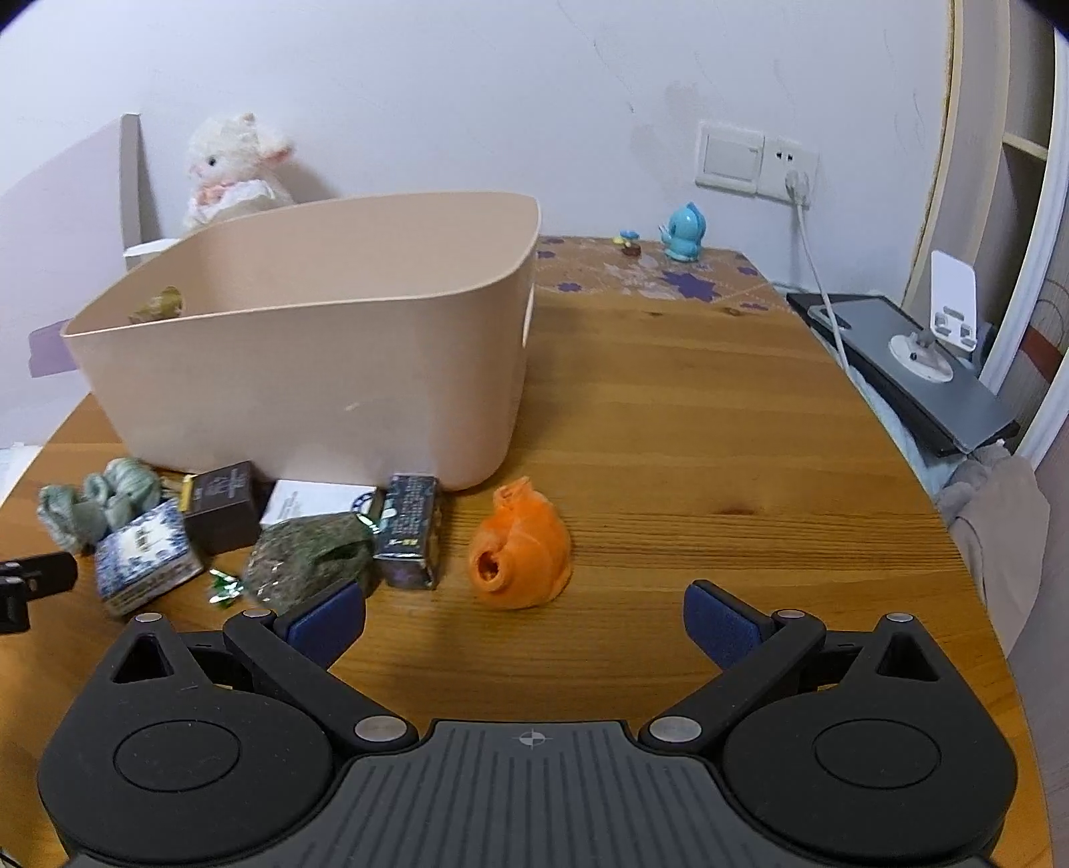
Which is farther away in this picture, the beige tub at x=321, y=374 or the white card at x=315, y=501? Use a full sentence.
Of the pair the beige tub at x=321, y=374 and the white card at x=315, y=501, the one farther out is the white card.
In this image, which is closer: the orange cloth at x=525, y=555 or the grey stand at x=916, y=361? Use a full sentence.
Looking at the orange cloth at x=525, y=555 and the grey stand at x=916, y=361, the camera sits closer to the orange cloth.
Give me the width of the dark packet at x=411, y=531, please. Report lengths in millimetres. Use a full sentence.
A gripper closing on the dark packet at x=411, y=531 needs an opening of about 27 mm.
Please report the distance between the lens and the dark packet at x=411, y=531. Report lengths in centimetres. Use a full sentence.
The depth of the dark packet at x=411, y=531 is 21.7 cm.
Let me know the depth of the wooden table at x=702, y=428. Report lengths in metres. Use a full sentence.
The distance between the lens and the wooden table at x=702, y=428 is 0.311 m.
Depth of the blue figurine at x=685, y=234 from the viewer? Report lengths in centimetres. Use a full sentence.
The camera is separated from the blue figurine at x=685, y=234 by 52.5 cm.
